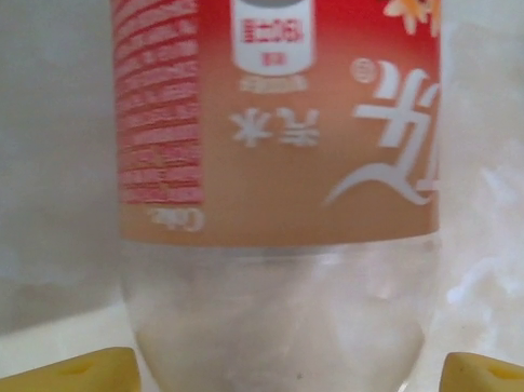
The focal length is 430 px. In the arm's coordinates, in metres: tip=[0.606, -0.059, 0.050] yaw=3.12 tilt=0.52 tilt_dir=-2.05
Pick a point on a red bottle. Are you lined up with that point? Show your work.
Red bottle: pixel (277, 138)
Going straight down, the gripper lands at: (290, 370)
Offset right in the picture ≈ -0.008 m
Offset up in the picture ≈ 0.047 m
Picture right, in the arm's axes = (cos(yaw), sin(yaw)) = (cos(3.12), sin(3.12)) = (-1.000, 0.022)
Picture up, in the arm's axes = (-sin(yaw), cos(yaw)) = (-0.022, -1.000)
Move = offset right * picture right + offset up * picture up = -0.008 * (-1.000, 0.022) + 0.047 * (-0.022, -1.000) = (0.007, -0.047) m
New position = tip + move = (0.606, -0.059) + (0.007, -0.047) = (0.613, -0.106) m
Length of the move = sqrt(0.007^2 + (-0.047)^2) = 0.048 m
Lined up (within 0.02 m)? 0.048 >= 0.02, so no
